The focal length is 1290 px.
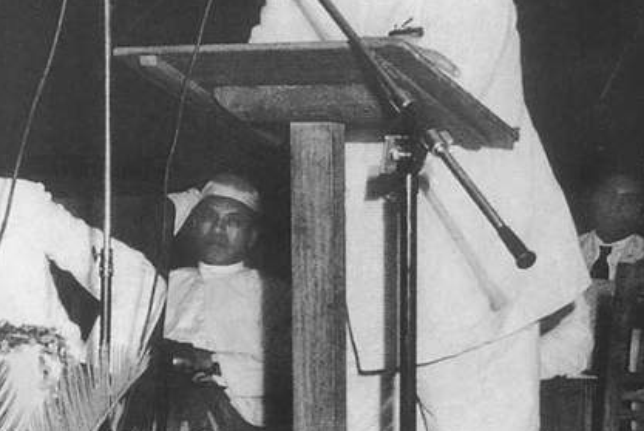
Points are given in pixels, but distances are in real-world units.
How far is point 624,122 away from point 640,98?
0.28 ft

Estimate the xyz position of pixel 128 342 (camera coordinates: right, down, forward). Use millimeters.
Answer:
(-545, 359, 3735)

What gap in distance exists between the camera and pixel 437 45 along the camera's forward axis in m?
2.82

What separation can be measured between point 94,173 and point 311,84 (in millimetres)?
1974

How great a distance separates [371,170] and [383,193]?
0.06 m

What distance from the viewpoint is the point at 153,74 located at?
2140 mm

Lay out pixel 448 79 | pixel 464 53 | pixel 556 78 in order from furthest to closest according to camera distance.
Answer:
pixel 556 78 → pixel 464 53 → pixel 448 79

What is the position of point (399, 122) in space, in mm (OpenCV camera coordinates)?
(120, -144, 1999)

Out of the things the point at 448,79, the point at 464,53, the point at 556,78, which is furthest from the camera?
the point at 556,78

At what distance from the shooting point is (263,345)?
156 inches

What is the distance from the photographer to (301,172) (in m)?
2.12

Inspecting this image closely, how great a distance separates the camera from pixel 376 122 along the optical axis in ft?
7.21

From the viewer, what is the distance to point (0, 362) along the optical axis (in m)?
3.58

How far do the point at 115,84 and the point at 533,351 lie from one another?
1.82m

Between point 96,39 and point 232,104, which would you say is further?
point 96,39

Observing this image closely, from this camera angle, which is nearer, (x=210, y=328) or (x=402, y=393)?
(x=402, y=393)

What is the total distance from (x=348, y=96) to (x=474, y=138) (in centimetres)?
40

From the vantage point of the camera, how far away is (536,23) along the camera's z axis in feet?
11.2

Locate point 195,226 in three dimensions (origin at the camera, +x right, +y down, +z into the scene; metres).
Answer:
(-0.40, 0.03, 4.18)

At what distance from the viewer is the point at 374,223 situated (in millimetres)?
2895

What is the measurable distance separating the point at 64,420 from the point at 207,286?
128cm

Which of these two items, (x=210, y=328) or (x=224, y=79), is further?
(x=210, y=328)

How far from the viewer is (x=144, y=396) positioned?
12.4ft
